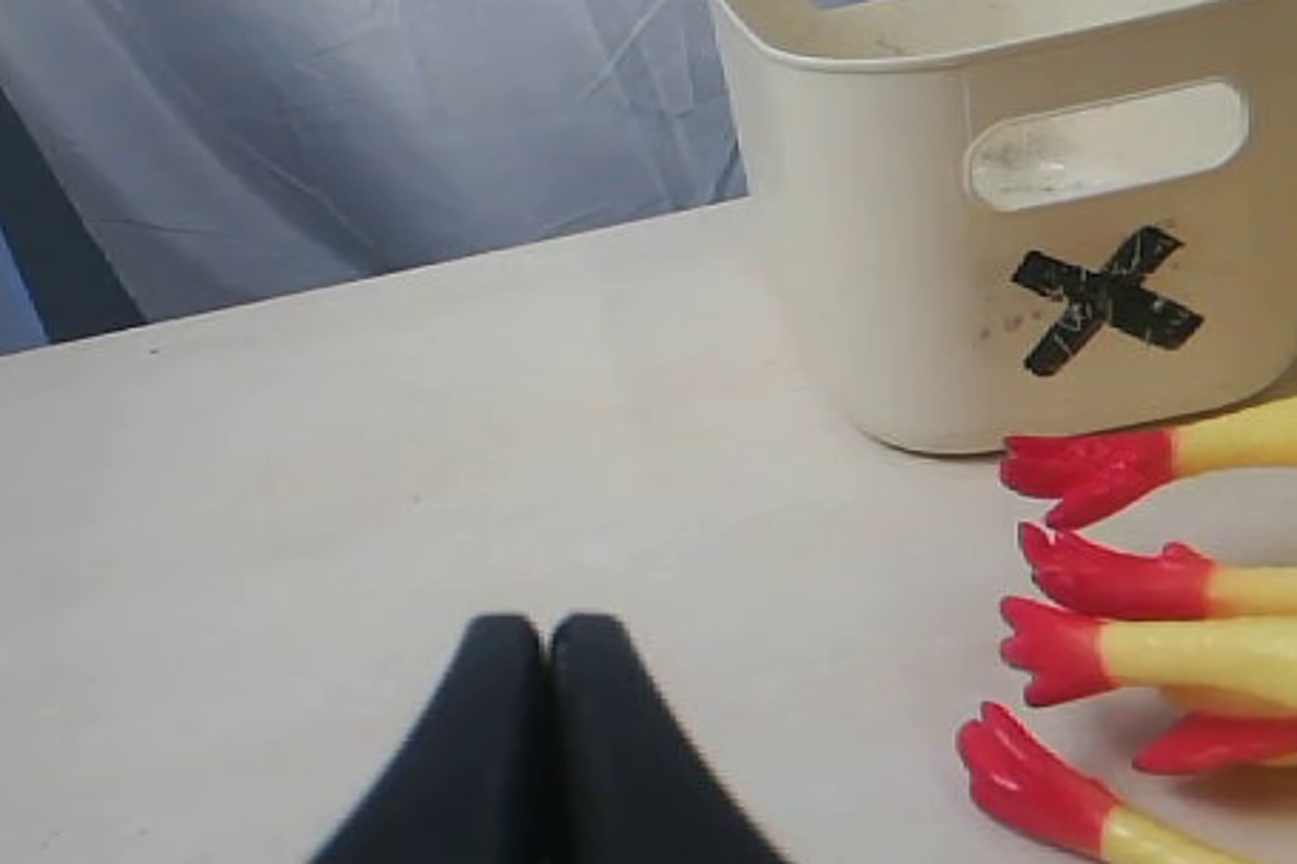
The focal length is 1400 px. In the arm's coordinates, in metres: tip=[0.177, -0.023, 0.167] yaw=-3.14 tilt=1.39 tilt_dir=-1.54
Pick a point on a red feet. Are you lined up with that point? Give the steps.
Red feet: at (1024, 785)
Where the gripper would land if lowered straight down: below the picture
Offset right in the picture ≈ 0.080 m
Offset up in the picture ≈ 0.138 m
Picture right, in the arm's axes = (cos(yaw), sin(yaw)) = (cos(-3.14), sin(-3.14)) = (-1.000, -0.002)
Picture up, in the arm's axes = (-sin(yaw), cos(yaw)) = (0.002, -1.000)
Move = offset right * picture right + offset up * picture up = 0.080 * (-1.000, -0.002) + 0.138 * (0.002, -1.000) = (-0.080, -0.138) m
New position = tip + move = (0.177, -0.023) + (-0.080, -0.138) = (0.097, -0.161) m
Length of the move = sqrt((-0.080)^2 + (-0.138)^2) = 0.160 m
Lined up (within 0.02 m)? 0.160 >= 0.02, so no
